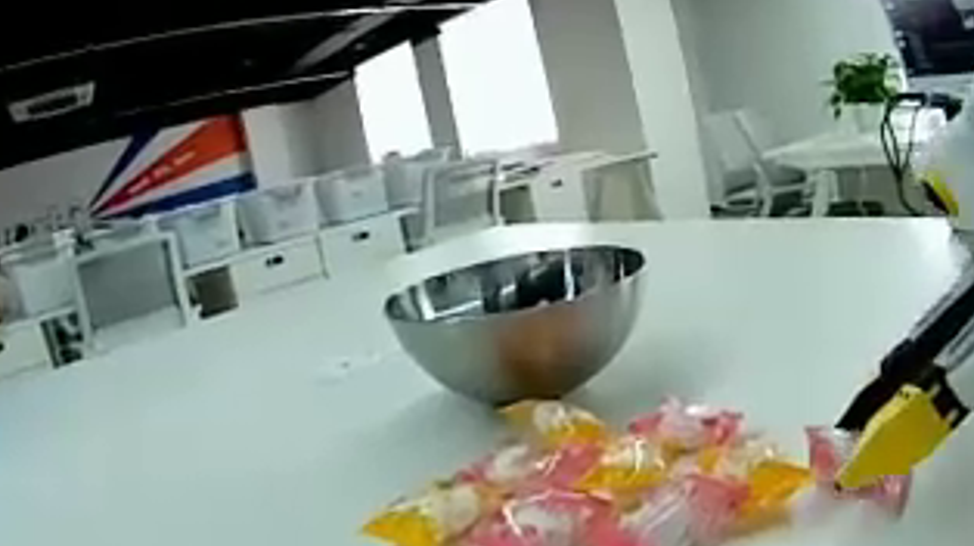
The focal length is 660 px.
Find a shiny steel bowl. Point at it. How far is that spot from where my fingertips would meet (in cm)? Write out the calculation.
Where the fingertips would meet: at (449, 539), depth ≈ 12.4 cm
Shiny steel bowl: at (510, 330), depth ≈ 40.2 cm
Ahead = object depth − fingertip depth = 40.2 − 12.4 = 27.8 cm
Right of the fingertips ≈ 3.2 cm
Down from the fingertips ≈ -2.4 cm
Straight-line distance = √(ahead² + right² + down²) = √(27.8² + 3.2² + (-2.4)²) = 28.1 cm
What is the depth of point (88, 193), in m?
5.906
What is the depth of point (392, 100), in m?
5.800
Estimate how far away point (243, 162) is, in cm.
631.1
